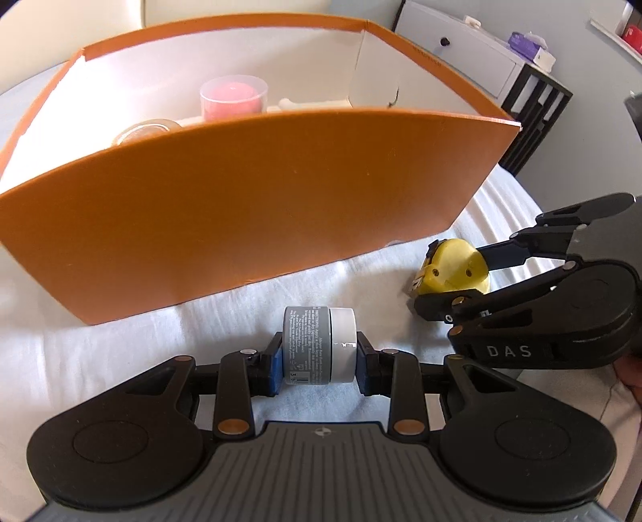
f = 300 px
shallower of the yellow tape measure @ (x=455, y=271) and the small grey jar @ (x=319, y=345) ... the small grey jar
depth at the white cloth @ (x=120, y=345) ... 14 cm
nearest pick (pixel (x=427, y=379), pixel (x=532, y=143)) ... pixel (x=427, y=379)
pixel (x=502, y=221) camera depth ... 26 cm
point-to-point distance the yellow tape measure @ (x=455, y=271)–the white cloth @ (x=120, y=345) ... 21 cm
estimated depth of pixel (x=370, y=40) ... 24 cm
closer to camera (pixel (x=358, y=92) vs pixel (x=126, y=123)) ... pixel (x=126, y=123)
